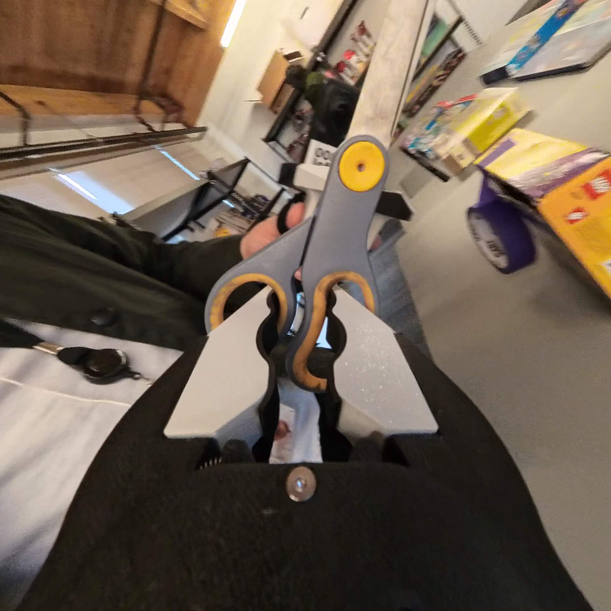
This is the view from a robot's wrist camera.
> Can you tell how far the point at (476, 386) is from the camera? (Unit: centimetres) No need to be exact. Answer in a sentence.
It's roughly 30 cm from the lens.
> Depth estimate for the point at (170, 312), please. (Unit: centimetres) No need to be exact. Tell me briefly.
Approximately 32 cm.
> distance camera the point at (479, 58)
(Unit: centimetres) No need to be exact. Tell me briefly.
123 cm or so.
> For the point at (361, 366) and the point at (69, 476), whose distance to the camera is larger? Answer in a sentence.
The point at (69, 476) is farther.
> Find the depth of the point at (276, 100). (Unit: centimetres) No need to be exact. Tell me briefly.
369 cm, roughly.
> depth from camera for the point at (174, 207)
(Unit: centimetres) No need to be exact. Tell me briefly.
214 cm, roughly.
